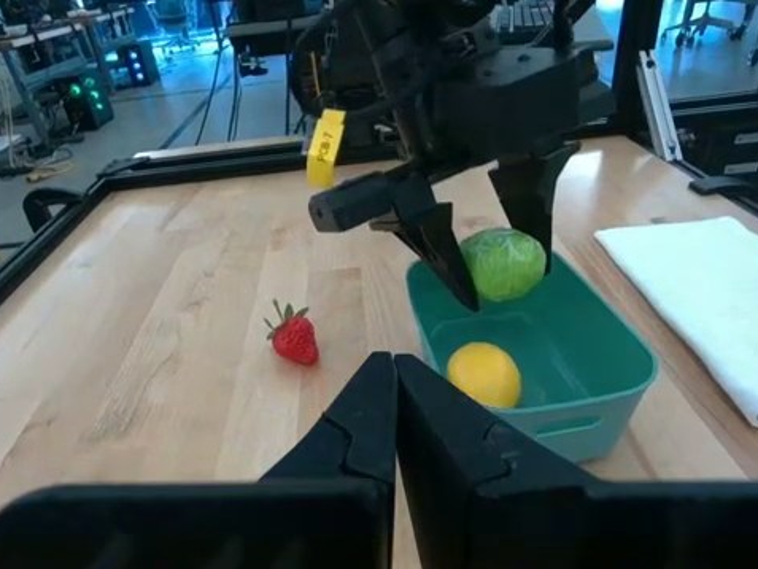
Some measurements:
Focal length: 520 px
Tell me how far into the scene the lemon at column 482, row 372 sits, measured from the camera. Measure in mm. I'd estimate 284 mm.
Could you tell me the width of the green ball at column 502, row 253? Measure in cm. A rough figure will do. Just about 4 cm.
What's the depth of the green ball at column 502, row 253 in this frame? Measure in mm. It's 290 mm away.
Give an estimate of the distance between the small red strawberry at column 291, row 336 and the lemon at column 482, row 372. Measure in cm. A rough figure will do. It comes to 14 cm.
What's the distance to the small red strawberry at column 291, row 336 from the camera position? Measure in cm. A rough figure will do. The small red strawberry at column 291, row 336 sits about 36 cm away.
